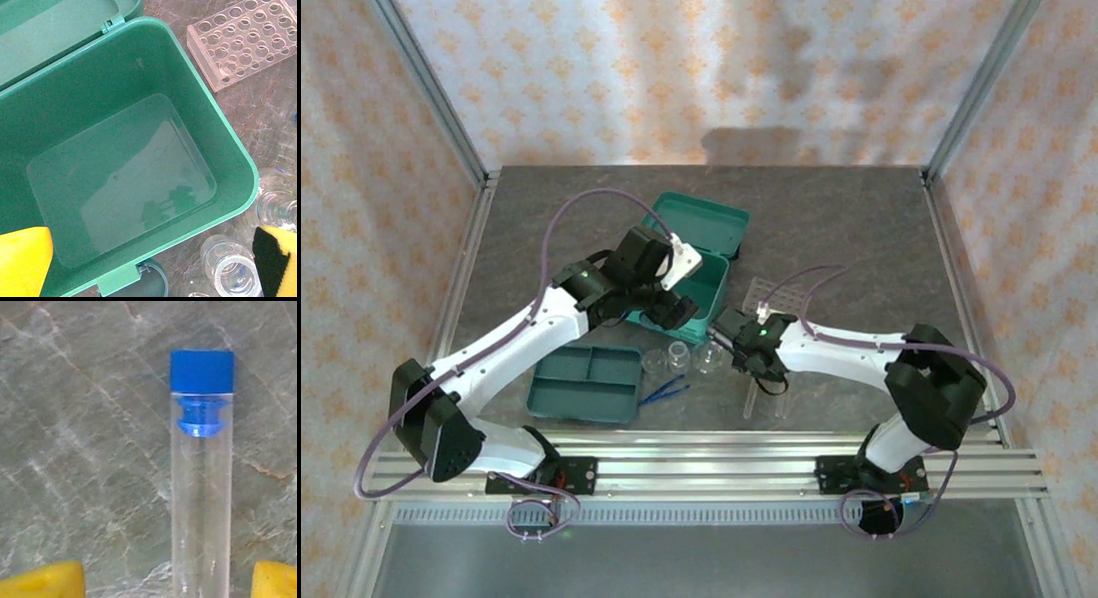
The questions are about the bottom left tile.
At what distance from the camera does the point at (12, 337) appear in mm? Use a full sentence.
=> Looking through the camera, the point at (12, 337) is about 118mm away.
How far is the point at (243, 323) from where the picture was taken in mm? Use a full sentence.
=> The camera's distance to the point at (243, 323) comes out to 111mm.
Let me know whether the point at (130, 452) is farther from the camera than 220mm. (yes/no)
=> No
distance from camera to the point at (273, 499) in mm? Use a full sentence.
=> The camera sees the point at (273, 499) at a depth of 119mm.
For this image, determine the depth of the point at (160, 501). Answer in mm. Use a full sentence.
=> From the viewpoint of this photo, the point at (160, 501) is 122mm away.
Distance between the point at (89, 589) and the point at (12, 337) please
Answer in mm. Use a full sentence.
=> The 3D distance between the point at (89, 589) and the point at (12, 337) comes to 72mm.
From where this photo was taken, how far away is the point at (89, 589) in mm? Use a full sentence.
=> The distance from the camera to the point at (89, 589) is 129mm.
